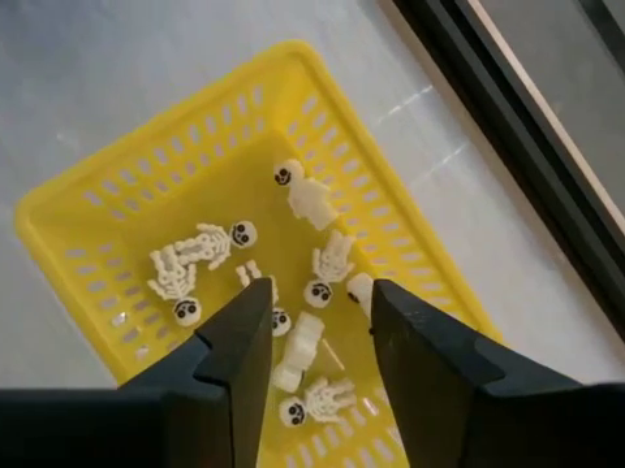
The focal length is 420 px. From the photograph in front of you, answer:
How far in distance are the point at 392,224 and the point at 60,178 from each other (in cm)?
11.6

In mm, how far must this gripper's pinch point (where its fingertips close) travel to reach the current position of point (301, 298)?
84

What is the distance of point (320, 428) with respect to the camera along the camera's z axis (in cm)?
18.8

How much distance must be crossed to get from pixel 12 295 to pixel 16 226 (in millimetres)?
68

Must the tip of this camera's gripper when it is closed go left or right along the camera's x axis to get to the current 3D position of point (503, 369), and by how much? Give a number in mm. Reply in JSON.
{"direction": "right", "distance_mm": 23}

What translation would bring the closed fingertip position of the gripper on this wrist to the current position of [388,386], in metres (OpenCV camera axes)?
(0.012, 0.016, -0.014)

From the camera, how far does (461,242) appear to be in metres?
0.22

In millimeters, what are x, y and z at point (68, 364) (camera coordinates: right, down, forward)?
(-106, 57, 177)

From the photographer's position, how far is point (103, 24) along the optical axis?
18.8 centimetres

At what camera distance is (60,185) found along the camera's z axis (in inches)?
5.09

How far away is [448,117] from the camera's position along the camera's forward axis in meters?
0.22

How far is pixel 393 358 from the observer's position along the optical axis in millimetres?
92

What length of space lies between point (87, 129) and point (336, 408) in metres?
0.17

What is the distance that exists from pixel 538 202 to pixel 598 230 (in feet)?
0.10

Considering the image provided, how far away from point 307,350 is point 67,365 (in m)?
0.10

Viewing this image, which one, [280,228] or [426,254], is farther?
[280,228]

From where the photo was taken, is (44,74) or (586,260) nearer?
(44,74)

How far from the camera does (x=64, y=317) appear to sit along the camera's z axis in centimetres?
17.8

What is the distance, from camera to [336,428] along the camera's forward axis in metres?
0.18

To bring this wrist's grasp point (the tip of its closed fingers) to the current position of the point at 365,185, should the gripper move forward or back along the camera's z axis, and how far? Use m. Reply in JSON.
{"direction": "forward", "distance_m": 0.055}

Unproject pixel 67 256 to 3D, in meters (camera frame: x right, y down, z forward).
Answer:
(-0.081, 0.008, 0.136)

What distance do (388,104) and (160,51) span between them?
112 millimetres

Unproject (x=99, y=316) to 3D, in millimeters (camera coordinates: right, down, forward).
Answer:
(-69, 27, 134)

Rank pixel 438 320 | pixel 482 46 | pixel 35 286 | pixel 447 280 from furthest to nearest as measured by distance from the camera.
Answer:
pixel 482 46
pixel 35 286
pixel 447 280
pixel 438 320

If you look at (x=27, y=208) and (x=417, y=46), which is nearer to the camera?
(x=27, y=208)

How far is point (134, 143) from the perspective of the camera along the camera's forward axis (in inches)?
5.30

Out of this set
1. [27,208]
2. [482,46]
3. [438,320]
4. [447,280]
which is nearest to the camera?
[438,320]
